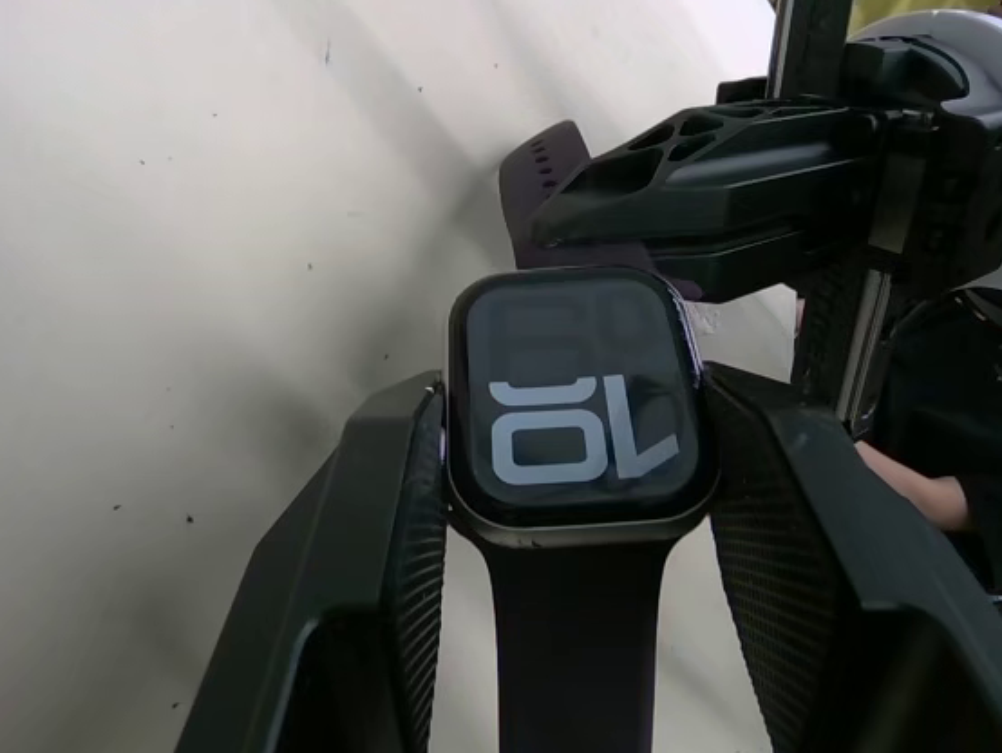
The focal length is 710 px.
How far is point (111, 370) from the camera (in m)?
0.124
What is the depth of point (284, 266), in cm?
15.8
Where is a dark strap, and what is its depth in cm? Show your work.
Pixel: (576, 605)
Edges: (498, 651), (653, 651)
Size in the image = 653 - 498 = 155 px
Actual size ≈ 2.1 cm
Depth = focal length · actual size / size in the image = 710 · 2.1 / 155 = 9.6 cm
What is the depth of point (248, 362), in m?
0.143
